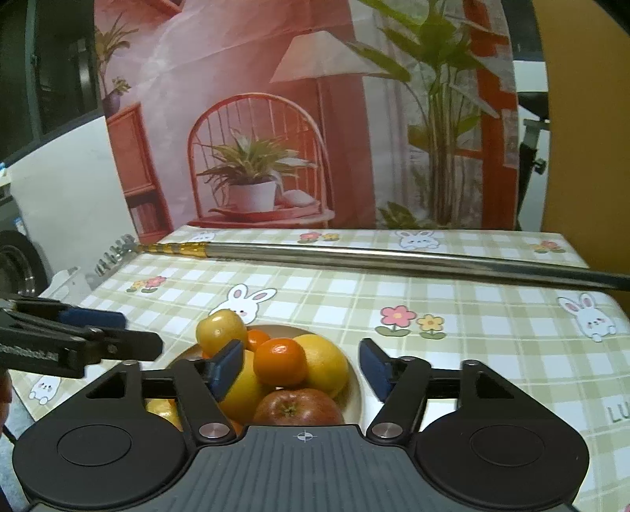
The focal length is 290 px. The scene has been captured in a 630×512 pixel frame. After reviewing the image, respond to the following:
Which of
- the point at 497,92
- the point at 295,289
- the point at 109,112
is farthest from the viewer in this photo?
the point at 109,112

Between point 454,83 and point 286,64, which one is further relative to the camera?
point 286,64

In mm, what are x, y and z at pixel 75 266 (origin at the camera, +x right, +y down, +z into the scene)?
(-1231, -55, 1249)

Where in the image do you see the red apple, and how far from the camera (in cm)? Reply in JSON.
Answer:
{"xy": [299, 406], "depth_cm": 17.8}

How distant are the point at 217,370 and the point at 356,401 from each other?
0.15 metres

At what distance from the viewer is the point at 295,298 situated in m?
0.39

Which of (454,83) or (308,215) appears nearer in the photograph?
(454,83)

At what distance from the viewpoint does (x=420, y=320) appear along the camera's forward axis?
0.32 metres

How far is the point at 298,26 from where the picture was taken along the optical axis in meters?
0.52

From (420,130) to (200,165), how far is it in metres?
0.61

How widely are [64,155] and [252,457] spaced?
166.3cm

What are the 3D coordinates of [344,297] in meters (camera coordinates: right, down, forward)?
(0.054, 0.027, 0.378)

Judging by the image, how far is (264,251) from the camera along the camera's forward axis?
485 millimetres

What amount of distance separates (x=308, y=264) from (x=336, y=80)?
0.47 meters

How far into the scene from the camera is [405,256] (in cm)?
39.3

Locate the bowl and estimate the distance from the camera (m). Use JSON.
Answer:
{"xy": [356, 390], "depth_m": 0.223}

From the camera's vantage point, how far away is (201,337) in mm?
247

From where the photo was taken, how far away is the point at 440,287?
36.0 centimetres

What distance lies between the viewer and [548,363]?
0.21 meters
